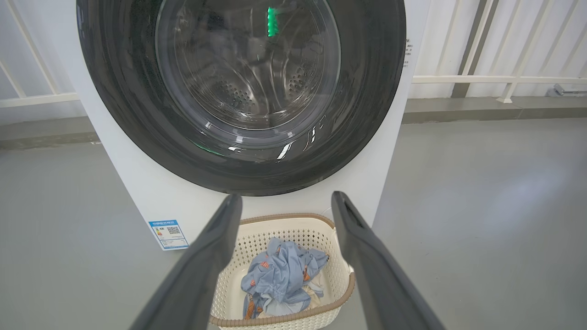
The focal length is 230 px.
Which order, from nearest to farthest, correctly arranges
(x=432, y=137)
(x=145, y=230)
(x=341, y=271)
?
(x=341, y=271) → (x=145, y=230) → (x=432, y=137)

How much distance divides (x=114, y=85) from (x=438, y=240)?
2.619 ft

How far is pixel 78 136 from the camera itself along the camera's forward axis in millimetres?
1128

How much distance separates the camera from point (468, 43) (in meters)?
1.268

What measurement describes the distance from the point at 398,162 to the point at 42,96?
1.751 metres

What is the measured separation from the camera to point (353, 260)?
7.9 cm

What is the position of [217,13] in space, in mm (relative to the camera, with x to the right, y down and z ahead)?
(-120, -230, 346)

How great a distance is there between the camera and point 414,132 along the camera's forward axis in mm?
1209

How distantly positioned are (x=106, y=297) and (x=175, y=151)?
40.4 centimetres

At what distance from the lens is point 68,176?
2.962 ft

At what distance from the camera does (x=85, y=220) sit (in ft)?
2.289

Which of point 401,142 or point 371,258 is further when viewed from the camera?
point 401,142

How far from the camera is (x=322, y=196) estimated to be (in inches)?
21.31

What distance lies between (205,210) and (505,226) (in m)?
0.844

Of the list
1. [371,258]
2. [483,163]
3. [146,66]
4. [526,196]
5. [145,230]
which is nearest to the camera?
[371,258]

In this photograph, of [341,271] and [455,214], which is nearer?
[341,271]

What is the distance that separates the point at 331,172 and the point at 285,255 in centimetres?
18.4

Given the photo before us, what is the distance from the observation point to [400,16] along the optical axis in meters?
0.310

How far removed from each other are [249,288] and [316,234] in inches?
7.33

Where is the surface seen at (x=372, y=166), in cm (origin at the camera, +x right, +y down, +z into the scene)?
(17.5, 1.2, 51.0)

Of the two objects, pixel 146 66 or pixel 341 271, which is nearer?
pixel 146 66

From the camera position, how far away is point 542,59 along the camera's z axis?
4.277ft

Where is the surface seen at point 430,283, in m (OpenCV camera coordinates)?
(0.314, 0.284, 0.517)
